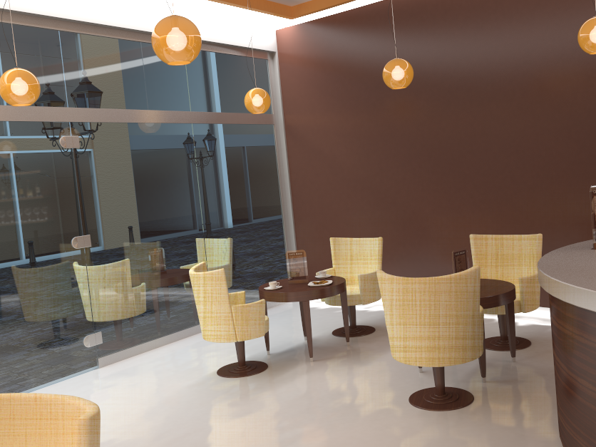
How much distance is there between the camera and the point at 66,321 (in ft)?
20.5

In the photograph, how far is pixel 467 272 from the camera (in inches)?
168

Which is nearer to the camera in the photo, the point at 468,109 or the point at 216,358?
the point at 216,358

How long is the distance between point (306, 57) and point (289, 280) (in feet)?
11.6

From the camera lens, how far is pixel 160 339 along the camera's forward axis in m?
7.13

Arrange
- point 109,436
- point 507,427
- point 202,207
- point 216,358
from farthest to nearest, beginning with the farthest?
point 202,207 → point 216,358 → point 109,436 → point 507,427

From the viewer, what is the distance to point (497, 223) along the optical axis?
7025 millimetres

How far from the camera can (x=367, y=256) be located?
279 inches

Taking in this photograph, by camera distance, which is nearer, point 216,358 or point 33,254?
point 33,254

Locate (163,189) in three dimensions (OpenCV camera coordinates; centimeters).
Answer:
(-153, -39, 724)

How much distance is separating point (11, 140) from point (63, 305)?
1641mm

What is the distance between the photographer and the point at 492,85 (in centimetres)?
685

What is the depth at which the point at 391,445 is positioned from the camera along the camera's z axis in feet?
13.2

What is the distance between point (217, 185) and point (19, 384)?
127 inches

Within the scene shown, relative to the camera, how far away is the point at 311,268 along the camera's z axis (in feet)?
29.1

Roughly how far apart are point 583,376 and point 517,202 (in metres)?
3.94

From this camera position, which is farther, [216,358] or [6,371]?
[216,358]

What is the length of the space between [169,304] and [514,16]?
16.1 ft

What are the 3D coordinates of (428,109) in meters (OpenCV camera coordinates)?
(1.55, -1.36, 7.47)

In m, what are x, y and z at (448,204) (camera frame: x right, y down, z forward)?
(1.78, -0.22, 7.44)

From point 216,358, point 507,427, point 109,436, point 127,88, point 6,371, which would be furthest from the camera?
point 127,88

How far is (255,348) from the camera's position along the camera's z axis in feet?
21.8

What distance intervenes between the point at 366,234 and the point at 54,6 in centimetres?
448
